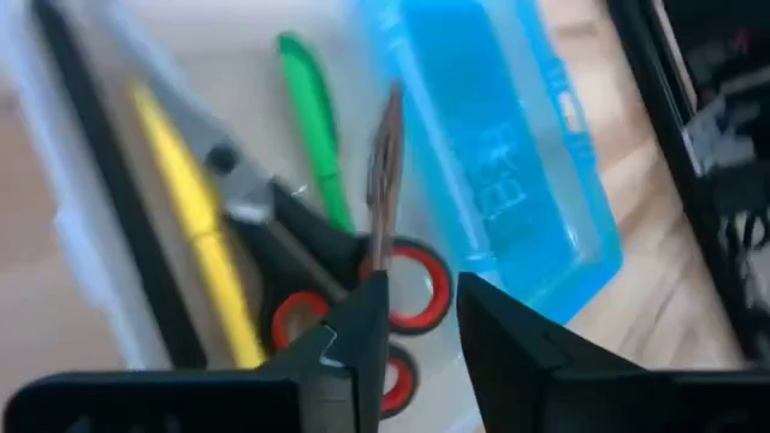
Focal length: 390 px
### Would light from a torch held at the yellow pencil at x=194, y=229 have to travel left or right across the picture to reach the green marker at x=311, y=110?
Right.

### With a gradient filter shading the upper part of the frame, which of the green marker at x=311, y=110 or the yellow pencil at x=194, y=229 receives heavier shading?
The green marker.

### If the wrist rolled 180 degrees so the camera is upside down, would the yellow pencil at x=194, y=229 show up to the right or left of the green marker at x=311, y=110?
Right.

